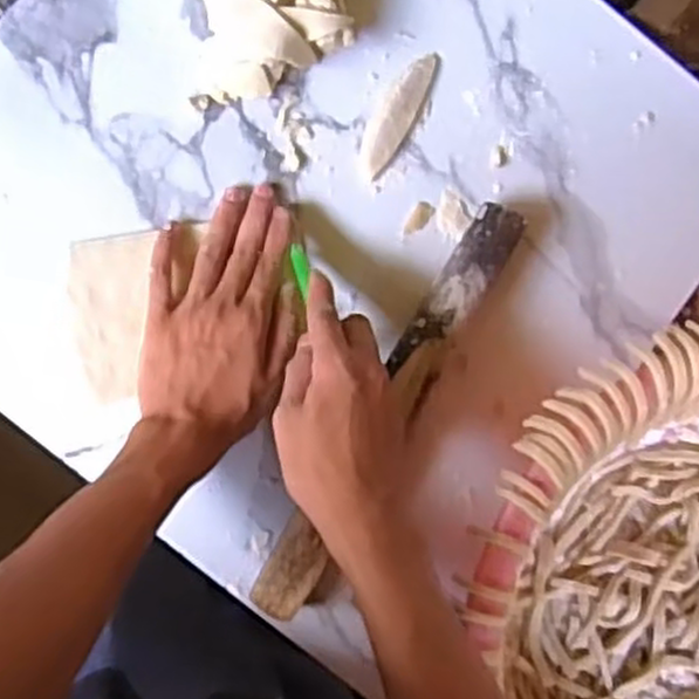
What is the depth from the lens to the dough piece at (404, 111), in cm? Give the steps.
Edges: (436, 54), (363, 177)
Actual span across the line of sight ≈ 10.1 cm
Span in the image = √((436 − 363)² + (177 − 54)²) = 143 px
Focal length ≈ 900 px
Depth = focal length × actual span ÷ span in the image = 900 × 10.1 ÷ 143 = 63.6 cm
